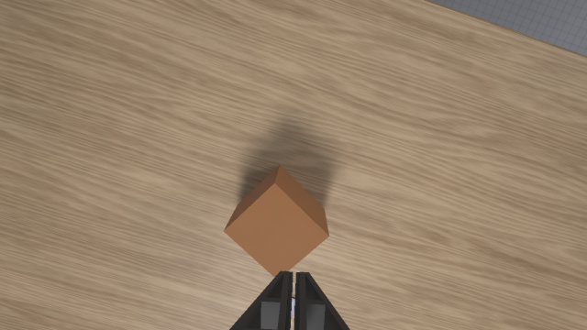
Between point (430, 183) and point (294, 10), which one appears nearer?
point (294, 10)

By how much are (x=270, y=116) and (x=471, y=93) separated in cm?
14.6

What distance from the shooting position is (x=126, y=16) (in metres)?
0.221

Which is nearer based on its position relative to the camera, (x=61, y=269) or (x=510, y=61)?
(x=510, y=61)

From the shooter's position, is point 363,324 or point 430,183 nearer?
point 430,183

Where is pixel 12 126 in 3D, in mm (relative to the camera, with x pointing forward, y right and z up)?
(243, -215, 30)

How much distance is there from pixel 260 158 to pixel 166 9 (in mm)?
122

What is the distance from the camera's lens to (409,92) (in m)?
0.228

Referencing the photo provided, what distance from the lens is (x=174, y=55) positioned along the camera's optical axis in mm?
227

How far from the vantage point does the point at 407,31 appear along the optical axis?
0.218 m

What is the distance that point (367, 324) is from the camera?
0.279 m

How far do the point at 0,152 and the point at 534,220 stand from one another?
1.388ft

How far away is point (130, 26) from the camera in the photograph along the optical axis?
0.730 feet

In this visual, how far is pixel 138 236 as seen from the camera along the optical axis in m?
0.264

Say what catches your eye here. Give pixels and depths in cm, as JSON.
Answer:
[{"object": "block", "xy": [278, 223], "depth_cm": 20.6}]

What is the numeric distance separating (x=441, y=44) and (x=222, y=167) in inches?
7.14

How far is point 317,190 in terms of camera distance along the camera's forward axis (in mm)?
249

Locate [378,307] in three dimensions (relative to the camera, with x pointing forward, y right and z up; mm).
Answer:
(274, 73, -123)
